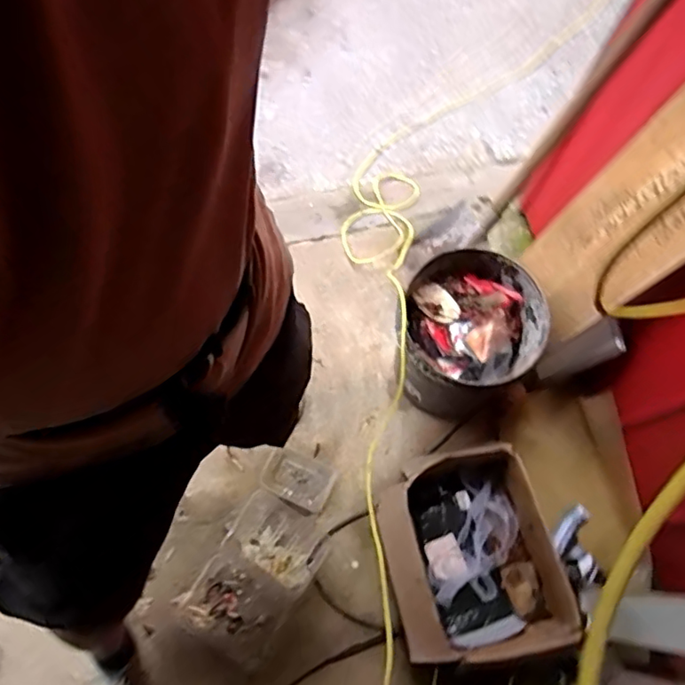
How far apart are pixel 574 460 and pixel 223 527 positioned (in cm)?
84.8

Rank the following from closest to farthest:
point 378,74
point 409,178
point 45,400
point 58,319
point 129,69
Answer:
point 129,69, point 58,319, point 45,400, point 409,178, point 378,74

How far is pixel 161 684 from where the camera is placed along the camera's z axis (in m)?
1.225

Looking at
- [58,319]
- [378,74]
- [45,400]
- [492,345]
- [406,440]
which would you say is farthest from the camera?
[378,74]

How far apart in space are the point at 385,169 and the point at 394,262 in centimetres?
37.3

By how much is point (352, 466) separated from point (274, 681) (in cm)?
49.4

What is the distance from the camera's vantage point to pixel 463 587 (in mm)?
1255

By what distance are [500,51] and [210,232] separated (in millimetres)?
1914

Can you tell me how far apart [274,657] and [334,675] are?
141mm

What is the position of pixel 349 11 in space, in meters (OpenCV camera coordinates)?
(0.023, -1.145, 1.976)

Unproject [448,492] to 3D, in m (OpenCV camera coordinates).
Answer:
(0.251, 0.356, 1.354)

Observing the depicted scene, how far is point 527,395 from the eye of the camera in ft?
4.704

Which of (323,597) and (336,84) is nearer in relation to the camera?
(323,597)

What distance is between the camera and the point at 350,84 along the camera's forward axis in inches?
74.19

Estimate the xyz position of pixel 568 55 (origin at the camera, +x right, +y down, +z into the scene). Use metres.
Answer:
(0.744, -0.945, 1.883)

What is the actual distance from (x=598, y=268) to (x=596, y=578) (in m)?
0.720

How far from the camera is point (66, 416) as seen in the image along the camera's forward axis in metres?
0.354

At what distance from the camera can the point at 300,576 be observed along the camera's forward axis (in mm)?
1303

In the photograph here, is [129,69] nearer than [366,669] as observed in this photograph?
Yes

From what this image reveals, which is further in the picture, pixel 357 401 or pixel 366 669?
pixel 357 401

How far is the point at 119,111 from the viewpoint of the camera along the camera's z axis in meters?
0.247

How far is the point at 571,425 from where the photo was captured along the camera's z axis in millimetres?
1381

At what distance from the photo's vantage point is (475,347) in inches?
47.97
